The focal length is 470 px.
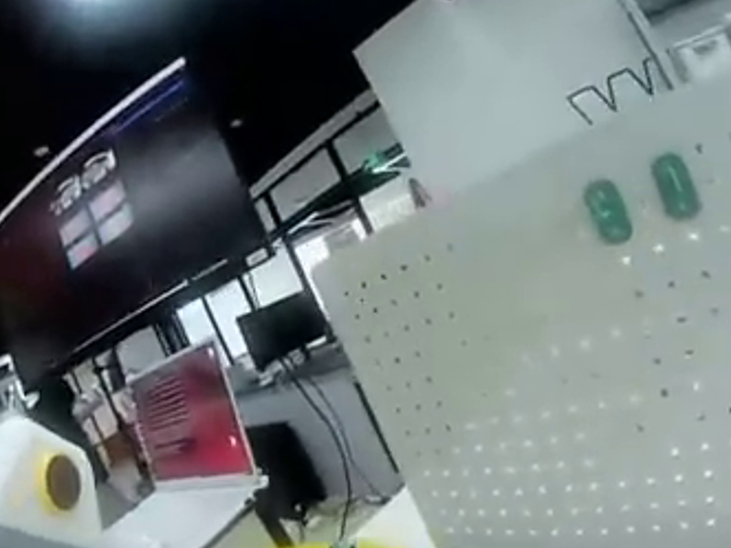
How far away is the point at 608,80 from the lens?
2267 mm

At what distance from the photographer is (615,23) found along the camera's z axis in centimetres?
214.3

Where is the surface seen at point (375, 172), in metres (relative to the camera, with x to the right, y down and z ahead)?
(0.093, -0.894, 4.040)

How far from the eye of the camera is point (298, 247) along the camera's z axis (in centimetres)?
487.8

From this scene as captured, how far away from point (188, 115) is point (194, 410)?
48.7 cm

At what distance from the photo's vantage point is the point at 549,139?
2547 millimetres

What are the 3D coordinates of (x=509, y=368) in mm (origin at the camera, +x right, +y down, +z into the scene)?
(119, 76, 364)

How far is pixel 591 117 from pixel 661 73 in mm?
539

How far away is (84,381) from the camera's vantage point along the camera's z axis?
3.881m

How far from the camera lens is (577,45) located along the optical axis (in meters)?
2.315

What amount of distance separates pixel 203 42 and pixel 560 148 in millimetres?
2790

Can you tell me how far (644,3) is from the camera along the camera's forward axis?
1.663 m

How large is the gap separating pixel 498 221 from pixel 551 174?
0.056m

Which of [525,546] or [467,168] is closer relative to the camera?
[525,546]

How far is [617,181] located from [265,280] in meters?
5.218

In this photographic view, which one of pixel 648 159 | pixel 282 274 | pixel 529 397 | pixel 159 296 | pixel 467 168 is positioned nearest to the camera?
pixel 648 159

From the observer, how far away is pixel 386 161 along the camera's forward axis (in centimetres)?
395.3

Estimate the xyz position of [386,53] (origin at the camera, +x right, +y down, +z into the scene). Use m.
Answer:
(0.160, -1.511, 2.935)

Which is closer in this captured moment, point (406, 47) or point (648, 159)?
point (648, 159)

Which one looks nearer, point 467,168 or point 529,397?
point 529,397

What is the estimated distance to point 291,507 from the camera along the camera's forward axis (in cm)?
234.6

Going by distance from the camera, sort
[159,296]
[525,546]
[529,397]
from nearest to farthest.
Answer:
[529,397]
[525,546]
[159,296]

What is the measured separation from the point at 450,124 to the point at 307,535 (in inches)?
99.80
